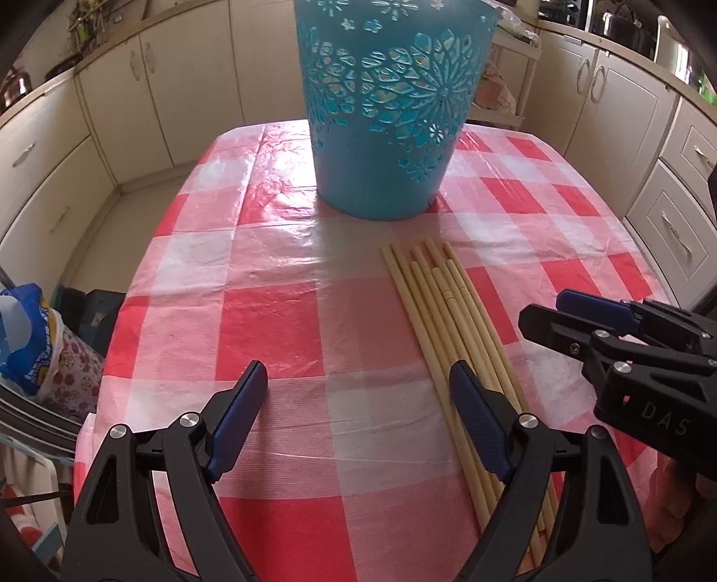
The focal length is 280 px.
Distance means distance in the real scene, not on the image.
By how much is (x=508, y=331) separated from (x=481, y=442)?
85 mm

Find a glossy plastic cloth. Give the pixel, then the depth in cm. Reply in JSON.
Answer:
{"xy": [269, 322], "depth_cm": 14.1}

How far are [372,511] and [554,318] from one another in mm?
117

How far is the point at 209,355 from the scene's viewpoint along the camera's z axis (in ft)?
0.413

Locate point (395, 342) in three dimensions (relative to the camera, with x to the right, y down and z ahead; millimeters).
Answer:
(19, 26, 138)

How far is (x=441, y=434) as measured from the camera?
11.0 centimetres

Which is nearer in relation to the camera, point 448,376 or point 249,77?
point 448,376

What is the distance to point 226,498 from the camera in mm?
85

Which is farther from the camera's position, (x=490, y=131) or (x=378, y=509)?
(x=490, y=131)

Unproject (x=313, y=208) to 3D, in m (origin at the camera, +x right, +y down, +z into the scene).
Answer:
(-0.032, -0.061, 0.196)

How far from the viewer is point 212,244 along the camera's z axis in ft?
0.561

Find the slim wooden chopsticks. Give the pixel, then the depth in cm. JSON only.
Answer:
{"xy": [443, 314], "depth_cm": 14.7}

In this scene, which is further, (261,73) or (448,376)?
(261,73)

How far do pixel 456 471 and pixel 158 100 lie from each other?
1.270 meters

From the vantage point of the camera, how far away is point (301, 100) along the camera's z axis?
0.820 meters

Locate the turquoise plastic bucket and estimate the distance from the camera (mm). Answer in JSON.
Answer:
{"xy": [385, 134], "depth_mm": 132}

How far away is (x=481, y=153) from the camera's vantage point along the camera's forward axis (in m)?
0.272

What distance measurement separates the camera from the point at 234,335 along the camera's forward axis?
0.134 m

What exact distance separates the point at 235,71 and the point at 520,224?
102.0 cm

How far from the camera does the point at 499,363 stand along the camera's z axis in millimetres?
131
